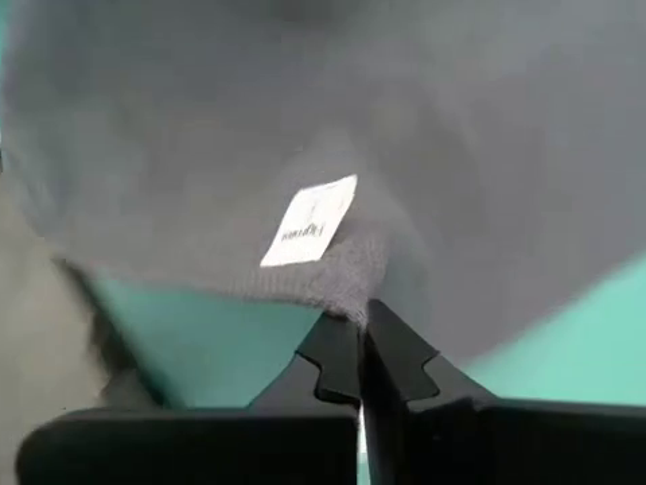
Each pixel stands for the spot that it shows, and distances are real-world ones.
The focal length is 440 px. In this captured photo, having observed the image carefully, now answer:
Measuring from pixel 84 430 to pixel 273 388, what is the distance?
3.3 cm

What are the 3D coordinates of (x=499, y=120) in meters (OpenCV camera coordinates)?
(0.149, -0.103, 0.373)

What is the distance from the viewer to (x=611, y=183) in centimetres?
35.3

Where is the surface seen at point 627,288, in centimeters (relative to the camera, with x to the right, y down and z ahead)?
(22.8, 3.5, 33.4)

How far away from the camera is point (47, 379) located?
36.5 cm

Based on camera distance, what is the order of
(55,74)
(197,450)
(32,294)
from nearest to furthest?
1. (197,450)
2. (55,74)
3. (32,294)

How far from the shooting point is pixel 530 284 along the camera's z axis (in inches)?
13.15

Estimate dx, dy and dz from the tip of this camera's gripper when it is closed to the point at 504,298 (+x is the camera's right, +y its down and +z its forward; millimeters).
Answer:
(129, 23, 220)

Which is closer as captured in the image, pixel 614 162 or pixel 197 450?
pixel 197 450

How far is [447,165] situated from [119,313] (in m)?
0.311

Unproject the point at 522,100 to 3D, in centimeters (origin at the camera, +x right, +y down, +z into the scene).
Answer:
(16.9, -12.1, 37.6)

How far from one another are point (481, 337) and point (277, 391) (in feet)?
0.951

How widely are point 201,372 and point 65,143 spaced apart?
19.9 cm

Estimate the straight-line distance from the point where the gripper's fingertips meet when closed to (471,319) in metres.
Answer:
0.242

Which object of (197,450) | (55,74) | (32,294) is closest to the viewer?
(197,450)

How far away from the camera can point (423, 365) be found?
2.77 inches

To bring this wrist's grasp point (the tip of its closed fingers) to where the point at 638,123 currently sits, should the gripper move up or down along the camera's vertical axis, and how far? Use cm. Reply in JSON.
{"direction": "up", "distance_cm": 11.7}

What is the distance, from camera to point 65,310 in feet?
1.265

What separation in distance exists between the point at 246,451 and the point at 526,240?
35.2cm

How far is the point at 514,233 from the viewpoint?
0.346 metres

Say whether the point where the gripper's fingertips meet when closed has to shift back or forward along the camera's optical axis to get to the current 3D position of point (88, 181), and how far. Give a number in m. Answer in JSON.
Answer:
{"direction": "forward", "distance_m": 0.155}

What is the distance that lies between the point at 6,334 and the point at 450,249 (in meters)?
0.402

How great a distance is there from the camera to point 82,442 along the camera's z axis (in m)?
0.033

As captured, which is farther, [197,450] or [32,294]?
[32,294]

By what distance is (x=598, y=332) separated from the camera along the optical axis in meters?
0.328

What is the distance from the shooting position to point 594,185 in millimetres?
354

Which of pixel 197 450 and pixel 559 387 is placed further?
pixel 559 387
